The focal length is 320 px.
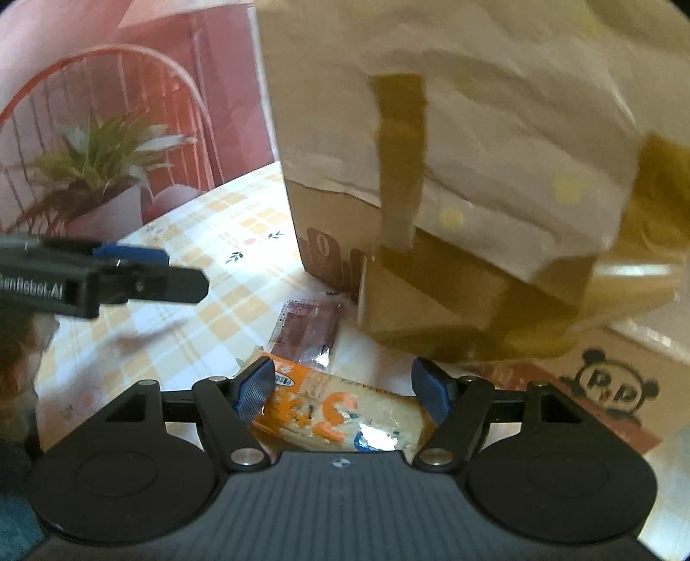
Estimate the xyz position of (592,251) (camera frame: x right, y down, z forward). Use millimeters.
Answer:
(87, -12, 87)

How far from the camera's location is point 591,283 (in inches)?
3.57

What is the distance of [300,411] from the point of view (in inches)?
4.75

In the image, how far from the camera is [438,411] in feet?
0.32

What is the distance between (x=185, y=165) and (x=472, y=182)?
48.8 centimetres

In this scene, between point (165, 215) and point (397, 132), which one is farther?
point (165, 215)

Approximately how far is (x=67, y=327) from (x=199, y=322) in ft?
0.61

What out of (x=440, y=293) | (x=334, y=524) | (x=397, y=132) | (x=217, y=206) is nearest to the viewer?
(x=334, y=524)

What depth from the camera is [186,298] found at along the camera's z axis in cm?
14.4

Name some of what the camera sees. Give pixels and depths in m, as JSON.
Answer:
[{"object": "box", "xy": [496, 173], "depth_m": 0.103}]

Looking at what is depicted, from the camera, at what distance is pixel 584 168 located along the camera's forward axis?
0.08 meters

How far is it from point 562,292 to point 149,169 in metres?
0.53

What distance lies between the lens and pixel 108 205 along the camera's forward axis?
0.39 meters

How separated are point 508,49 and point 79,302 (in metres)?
0.17

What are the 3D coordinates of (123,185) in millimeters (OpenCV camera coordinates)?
(-336, -153, 396)

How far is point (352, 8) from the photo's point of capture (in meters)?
0.10

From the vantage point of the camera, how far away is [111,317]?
0.848 ft
